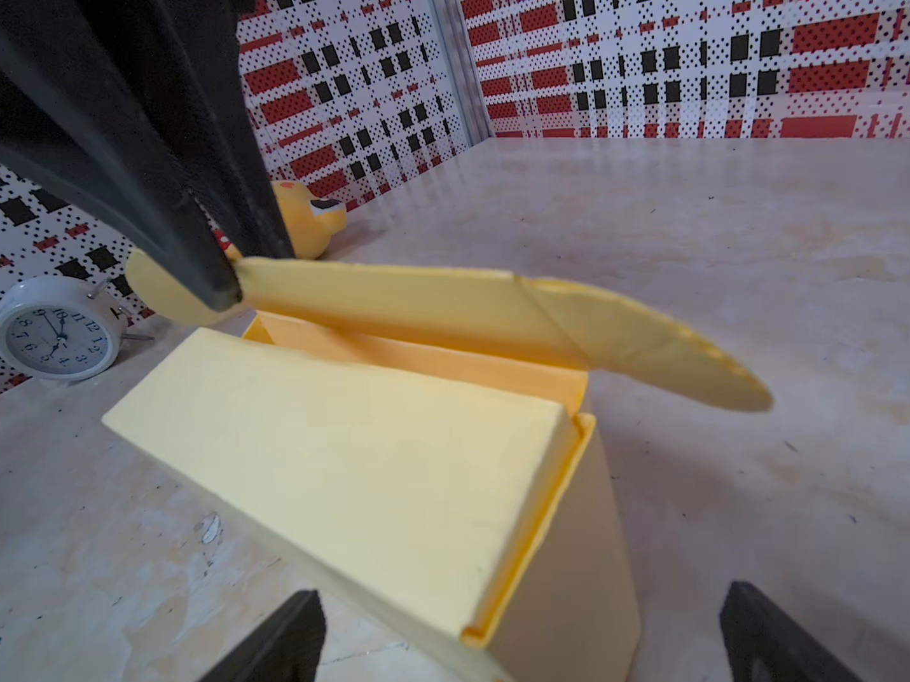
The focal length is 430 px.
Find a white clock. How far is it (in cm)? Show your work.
Pixel: (54, 337)
Endpoints: (50, 380), (66, 276)
Size in pixels = √((66 − 50)² + (380 − 276)²) = 105 px
Actual size ≈ 9.5 cm
Depth = focal length × actual size ÷ size in pixels = 430 × 9.5 ÷ 105 = 38.9 cm
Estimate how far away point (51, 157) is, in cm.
10.2
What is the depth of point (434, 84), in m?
0.712
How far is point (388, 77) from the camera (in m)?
0.663
